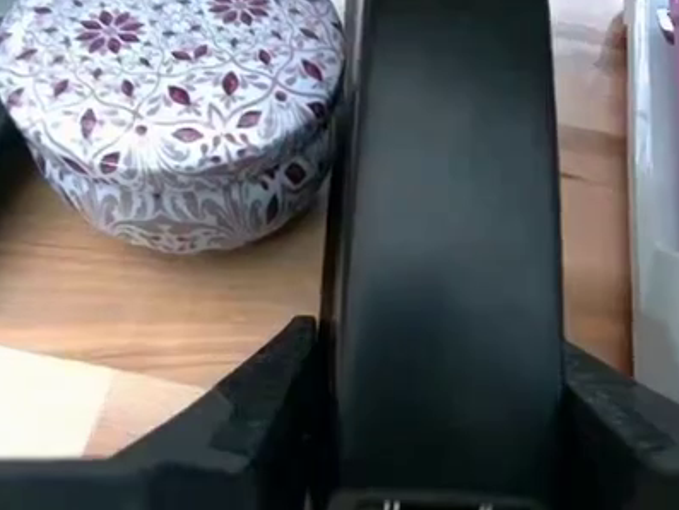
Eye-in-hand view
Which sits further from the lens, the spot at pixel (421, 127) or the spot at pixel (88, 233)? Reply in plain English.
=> Seen from the camera, of the spot at pixel (88, 233) and the spot at pixel (421, 127) the further one is the spot at pixel (88, 233).
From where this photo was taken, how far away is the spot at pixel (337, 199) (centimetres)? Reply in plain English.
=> From where the picture was taken, the spot at pixel (337, 199) is about 8.5 cm away.
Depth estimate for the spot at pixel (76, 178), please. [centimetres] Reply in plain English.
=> The camera is separated from the spot at pixel (76, 178) by 8.8 cm.
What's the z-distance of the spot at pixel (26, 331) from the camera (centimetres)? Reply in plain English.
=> Judging by eye, the spot at pixel (26, 331) is 10.3 cm from the camera.
